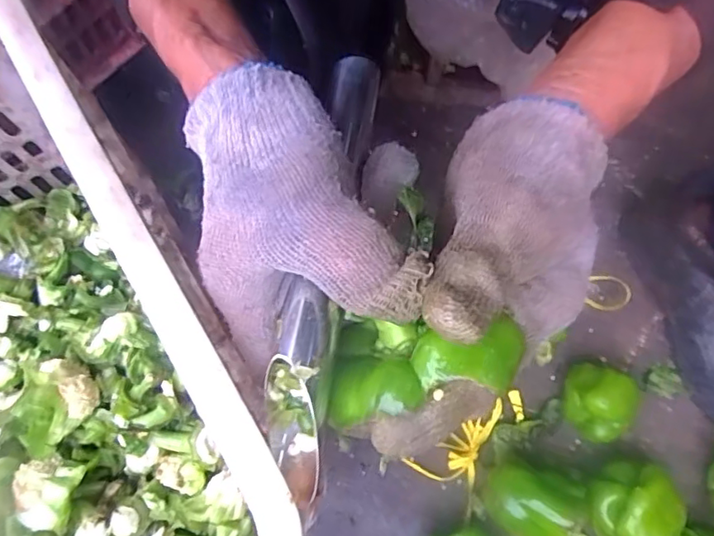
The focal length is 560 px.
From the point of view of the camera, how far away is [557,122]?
23.2cm

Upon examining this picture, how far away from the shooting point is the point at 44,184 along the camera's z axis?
45.2 centimetres

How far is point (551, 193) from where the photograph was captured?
21.5 centimetres

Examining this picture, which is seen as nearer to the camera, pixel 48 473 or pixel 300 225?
pixel 300 225

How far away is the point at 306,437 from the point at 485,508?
39.7 centimetres

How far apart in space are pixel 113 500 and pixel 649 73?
41.1 centimetres

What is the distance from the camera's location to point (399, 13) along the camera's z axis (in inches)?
17.92

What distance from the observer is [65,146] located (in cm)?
23.2

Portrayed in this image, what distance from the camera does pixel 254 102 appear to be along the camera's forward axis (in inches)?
8.78

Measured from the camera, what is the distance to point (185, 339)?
0.688 ft

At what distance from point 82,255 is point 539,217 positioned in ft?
1.224

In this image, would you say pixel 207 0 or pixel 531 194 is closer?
pixel 531 194

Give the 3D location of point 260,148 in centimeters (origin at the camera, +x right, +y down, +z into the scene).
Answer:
(-3.7, -4.6, 21.5)

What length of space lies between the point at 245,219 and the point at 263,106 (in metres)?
0.046

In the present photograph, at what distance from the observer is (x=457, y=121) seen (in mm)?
705

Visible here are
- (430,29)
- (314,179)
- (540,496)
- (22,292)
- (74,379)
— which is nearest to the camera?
(314,179)

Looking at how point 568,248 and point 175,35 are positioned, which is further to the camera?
point 175,35

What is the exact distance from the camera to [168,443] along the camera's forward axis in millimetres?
381

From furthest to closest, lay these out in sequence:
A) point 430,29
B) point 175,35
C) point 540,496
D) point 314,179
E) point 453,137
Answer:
point 453,137
point 430,29
point 540,496
point 175,35
point 314,179

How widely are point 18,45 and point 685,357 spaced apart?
2.038 feet

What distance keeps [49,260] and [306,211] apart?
31.6 cm

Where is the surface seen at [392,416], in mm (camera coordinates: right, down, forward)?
(12, 52, 198)

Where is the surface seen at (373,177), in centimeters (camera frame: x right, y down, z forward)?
(0.7, -3.9, 24.5)
